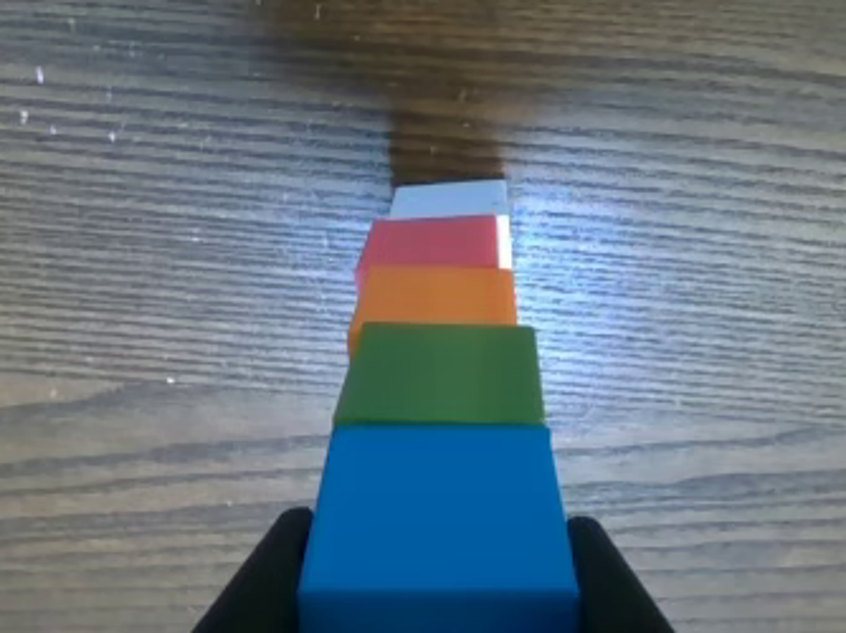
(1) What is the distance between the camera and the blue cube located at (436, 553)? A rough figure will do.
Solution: About 0.08 m
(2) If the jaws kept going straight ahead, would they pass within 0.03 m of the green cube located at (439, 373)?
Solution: Yes
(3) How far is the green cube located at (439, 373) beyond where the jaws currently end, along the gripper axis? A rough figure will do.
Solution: About 0.02 m
